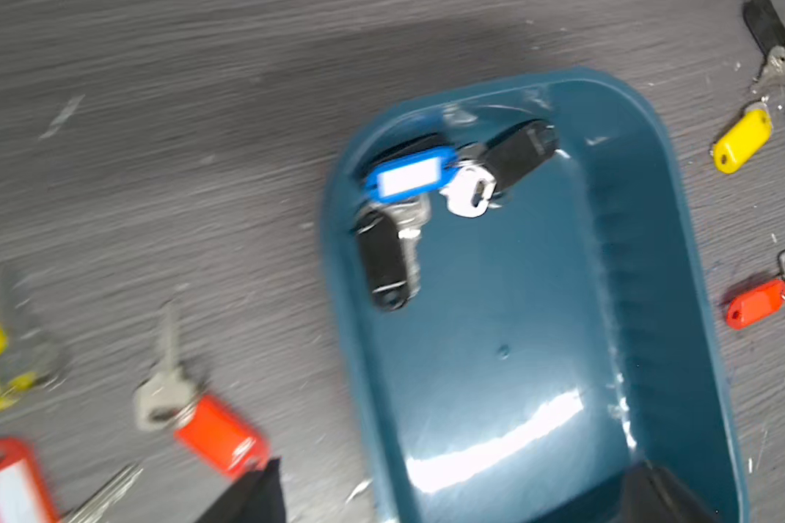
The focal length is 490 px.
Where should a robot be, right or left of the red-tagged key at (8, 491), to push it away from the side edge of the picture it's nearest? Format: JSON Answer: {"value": "left"}
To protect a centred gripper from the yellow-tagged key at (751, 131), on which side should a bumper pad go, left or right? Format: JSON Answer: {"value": "right"}
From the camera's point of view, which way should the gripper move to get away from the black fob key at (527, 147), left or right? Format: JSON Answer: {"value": "left"}
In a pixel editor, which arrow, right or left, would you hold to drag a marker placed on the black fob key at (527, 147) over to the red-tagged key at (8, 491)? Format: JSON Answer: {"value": "left"}
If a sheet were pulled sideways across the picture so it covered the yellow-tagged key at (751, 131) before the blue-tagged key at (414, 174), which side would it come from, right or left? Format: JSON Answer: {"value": "right"}
